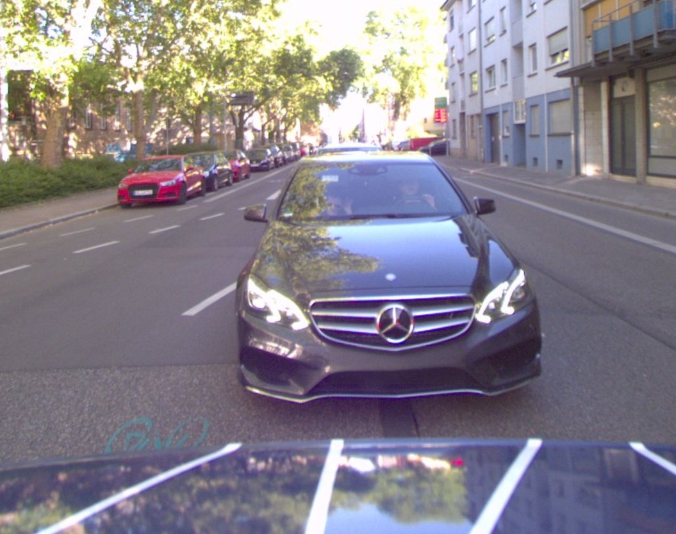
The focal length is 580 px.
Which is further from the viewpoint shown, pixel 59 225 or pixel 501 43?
pixel 501 43

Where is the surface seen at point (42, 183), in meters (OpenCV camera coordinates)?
(-8.71, -2.49, 17.05)

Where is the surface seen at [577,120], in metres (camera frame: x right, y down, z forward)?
(8.89, -5.44, 20.99)

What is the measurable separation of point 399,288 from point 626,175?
56.4 ft

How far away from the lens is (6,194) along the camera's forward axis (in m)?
15.1

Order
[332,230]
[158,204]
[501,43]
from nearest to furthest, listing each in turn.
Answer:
[332,230] → [158,204] → [501,43]

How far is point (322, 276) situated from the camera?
12.2 feet

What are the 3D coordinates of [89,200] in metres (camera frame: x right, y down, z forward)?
(-7.83, -2.14, 18.30)

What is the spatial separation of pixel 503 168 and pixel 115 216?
20.6 m

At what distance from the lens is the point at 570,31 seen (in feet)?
67.7

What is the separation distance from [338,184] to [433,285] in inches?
67.6

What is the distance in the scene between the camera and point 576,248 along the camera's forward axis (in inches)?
361

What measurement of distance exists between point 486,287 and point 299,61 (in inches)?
1338

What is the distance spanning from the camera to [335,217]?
5.25 metres

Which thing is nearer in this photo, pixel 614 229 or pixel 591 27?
pixel 614 229

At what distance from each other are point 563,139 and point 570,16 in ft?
15.7

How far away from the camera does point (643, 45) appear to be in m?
13.3

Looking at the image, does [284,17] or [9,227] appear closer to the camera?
[9,227]

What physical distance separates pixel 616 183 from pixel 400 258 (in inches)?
673

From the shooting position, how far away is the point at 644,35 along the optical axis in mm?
13135

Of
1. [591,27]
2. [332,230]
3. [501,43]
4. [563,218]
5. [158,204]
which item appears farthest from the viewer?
[501,43]

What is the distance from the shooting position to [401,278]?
3.53m

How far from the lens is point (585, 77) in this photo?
64.4 ft
